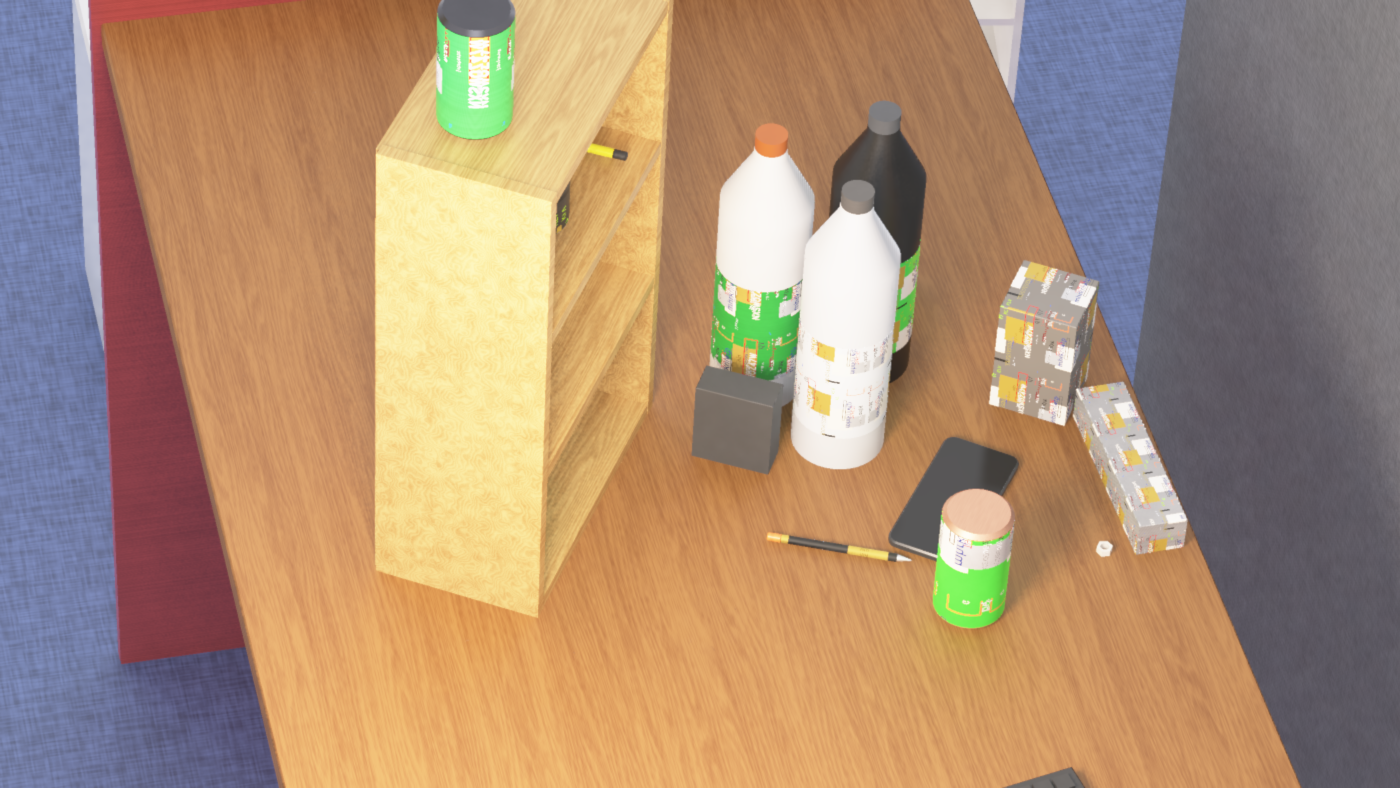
Q: The pen @ x=835, y=547 is how far from the camera in meters? Number only.
A: 4.91
Q: So how far away from us is point x=877, y=488 in this picture in meters? Number only.
A: 4.98
Q: Depth estimate for the phone @ x=944, y=482, please. I need it in meters. Number only.
A: 4.98
Q: camera to the box @ x=1130, y=468 distance pls
I need it in meters. Number only.
A: 4.96
